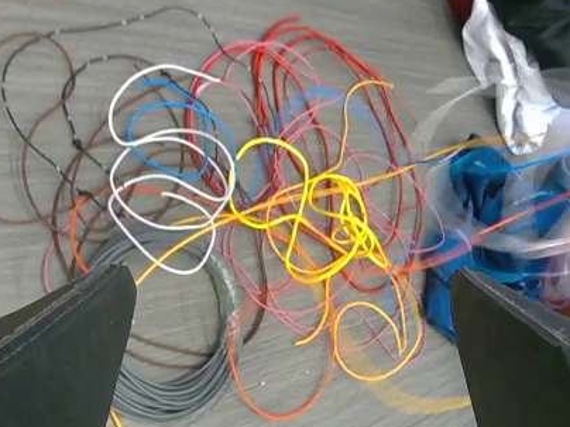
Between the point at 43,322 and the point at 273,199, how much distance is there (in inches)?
13.34

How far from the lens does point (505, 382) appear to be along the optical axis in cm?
10.9

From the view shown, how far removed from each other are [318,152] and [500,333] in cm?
38.4

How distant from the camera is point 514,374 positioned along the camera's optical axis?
0.346 ft

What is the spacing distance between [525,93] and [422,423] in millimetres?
421

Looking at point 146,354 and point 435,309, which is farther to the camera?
point 435,309

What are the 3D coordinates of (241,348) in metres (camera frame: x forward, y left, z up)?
(0.389, 0.030, -0.095)

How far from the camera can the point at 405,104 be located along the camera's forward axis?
59.3 centimetres

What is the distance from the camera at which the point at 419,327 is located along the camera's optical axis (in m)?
0.52

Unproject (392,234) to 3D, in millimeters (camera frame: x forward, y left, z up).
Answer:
(522, -102, -20)

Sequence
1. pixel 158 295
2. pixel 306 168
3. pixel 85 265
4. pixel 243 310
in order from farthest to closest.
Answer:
pixel 306 168
pixel 243 310
pixel 158 295
pixel 85 265

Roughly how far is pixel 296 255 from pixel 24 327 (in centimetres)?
34.7

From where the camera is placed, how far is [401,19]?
632 mm

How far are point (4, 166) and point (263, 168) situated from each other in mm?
187

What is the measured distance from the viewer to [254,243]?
16.46 inches

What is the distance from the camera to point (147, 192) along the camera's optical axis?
373 mm

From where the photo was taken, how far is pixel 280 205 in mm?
442

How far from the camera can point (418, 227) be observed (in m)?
0.55

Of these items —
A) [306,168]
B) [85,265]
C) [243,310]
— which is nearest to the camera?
[85,265]

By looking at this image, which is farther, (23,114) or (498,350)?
(23,114)

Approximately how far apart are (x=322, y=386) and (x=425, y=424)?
0.13 meters

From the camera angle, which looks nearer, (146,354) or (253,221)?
(146,354)

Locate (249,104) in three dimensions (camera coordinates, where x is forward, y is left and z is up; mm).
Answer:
(444, 28, 87)
